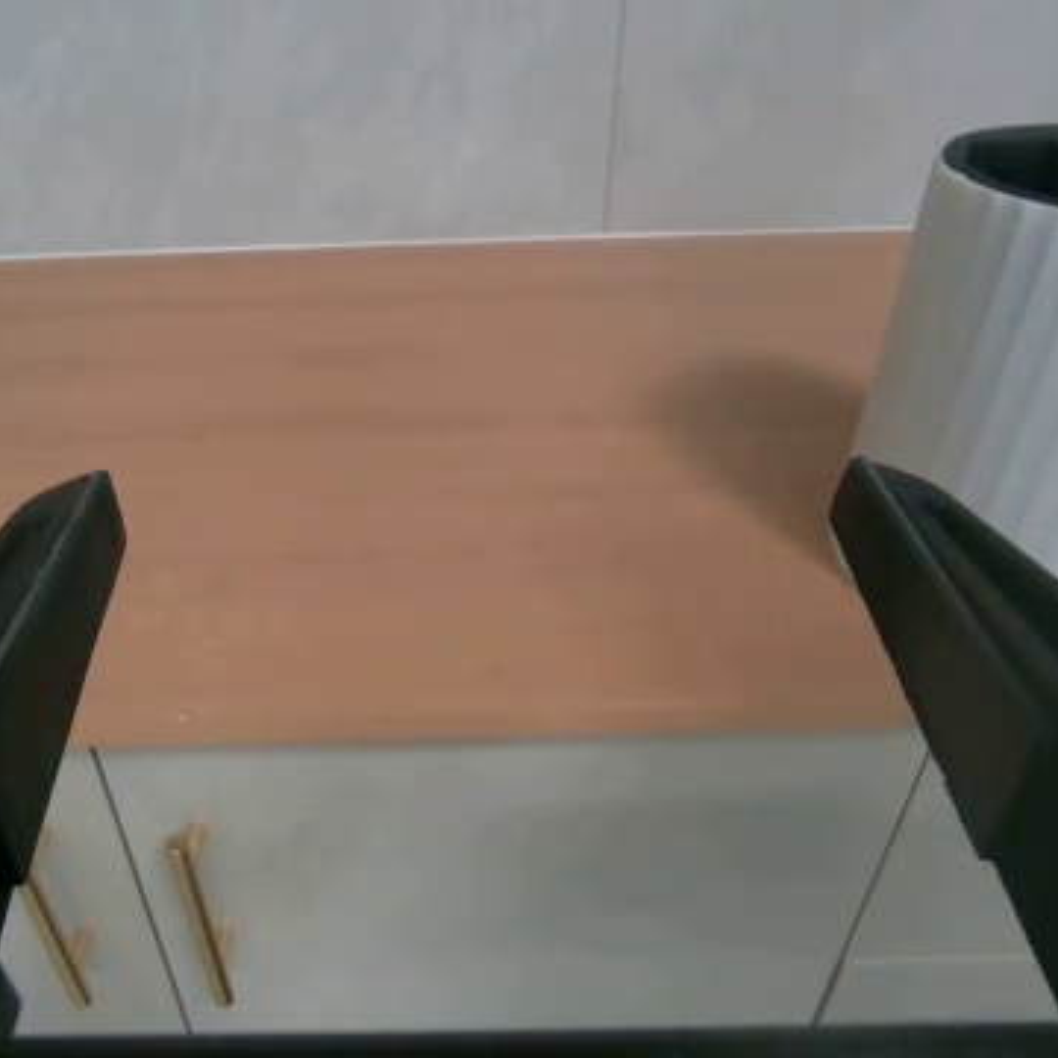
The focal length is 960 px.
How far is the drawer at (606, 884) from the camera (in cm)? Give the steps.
Actual span: about 39.8 cm
Opposite edges: (148, 896), (871, 878)
Span in the image = sqrt((871 - 148)^2 + (896 - 878)^2) = 723 px
Depth = focal length * actual span / span in the image = 960 * 39.8 / 723 = 52.8 cm
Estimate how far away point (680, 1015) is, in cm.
59.6
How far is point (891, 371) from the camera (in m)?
0.44
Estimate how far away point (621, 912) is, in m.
0.54
